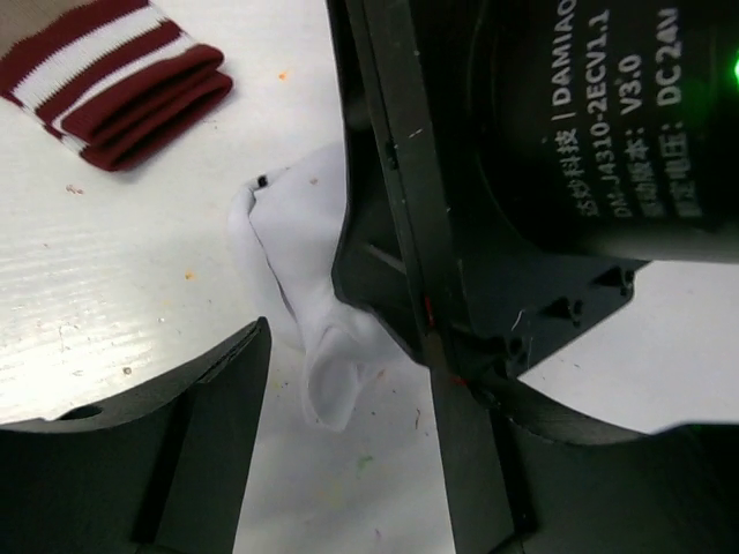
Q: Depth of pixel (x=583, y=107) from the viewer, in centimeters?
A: 5.8
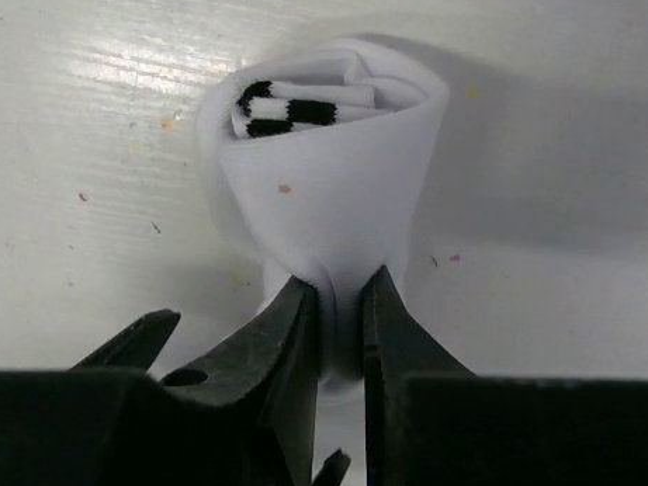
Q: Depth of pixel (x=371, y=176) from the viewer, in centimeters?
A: 12.1
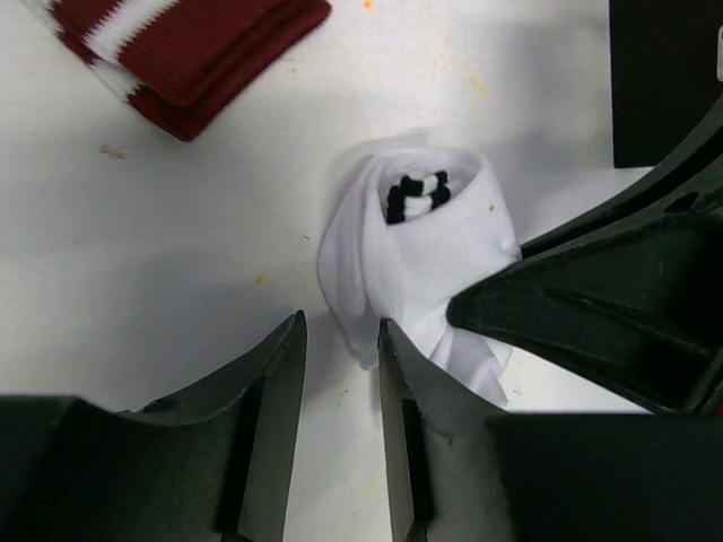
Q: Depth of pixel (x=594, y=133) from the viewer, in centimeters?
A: 30.0
